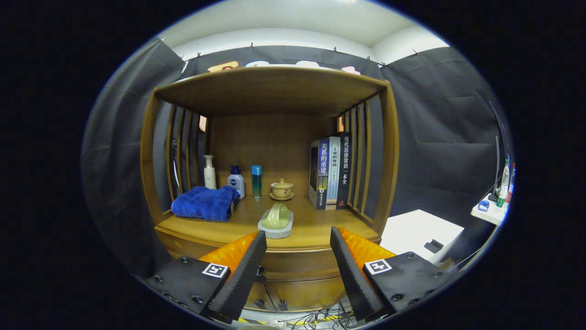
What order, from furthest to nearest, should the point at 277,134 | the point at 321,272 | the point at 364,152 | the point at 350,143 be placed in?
1. the point at 277,134
2. the point at 350,143
3. the point at 364,152
4. the point at 321,272

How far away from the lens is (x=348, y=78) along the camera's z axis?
9.71 inches

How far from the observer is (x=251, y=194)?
60.9cm

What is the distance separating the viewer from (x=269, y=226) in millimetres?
296

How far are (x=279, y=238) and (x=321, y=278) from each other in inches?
6.21

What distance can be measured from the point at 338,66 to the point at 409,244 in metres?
1.477

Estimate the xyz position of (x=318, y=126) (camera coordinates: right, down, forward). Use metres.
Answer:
(0.093, -0.212, 0.598)

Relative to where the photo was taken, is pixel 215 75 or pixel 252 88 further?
pixel 252 88

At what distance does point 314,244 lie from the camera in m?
0.272

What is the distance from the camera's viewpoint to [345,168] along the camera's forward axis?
0.446 metres

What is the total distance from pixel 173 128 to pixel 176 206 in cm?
25.4

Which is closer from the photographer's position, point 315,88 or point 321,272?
point 321,272

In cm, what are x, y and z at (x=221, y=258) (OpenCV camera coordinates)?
(-5.6, 7.4, 8.2)

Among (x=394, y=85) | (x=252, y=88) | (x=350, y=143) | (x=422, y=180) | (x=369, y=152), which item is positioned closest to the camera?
(x=252, y=88)

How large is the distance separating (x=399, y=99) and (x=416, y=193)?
949mm

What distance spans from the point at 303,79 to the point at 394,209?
1272 millimetres

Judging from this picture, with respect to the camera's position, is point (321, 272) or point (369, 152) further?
point (369, 152)

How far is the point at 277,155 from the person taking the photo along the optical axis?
0.600 meters

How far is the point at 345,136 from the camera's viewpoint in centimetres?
43.6

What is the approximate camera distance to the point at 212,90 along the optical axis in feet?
0.941

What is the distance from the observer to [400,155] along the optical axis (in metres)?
1.013

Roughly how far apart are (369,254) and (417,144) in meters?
1.233

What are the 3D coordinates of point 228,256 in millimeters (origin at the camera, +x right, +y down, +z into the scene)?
(-51, 73, 86)
